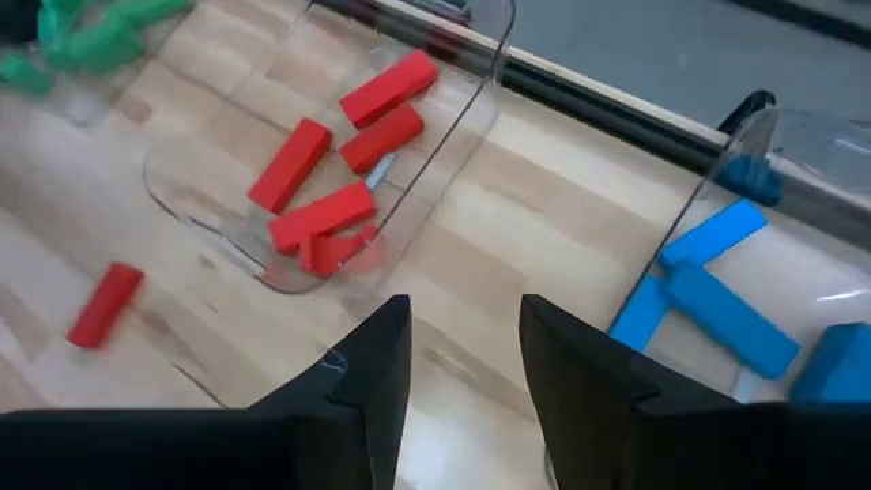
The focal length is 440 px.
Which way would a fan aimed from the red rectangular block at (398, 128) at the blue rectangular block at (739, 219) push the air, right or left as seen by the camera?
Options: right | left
right
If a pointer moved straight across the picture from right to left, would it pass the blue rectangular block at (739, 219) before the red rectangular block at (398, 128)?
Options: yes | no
yes
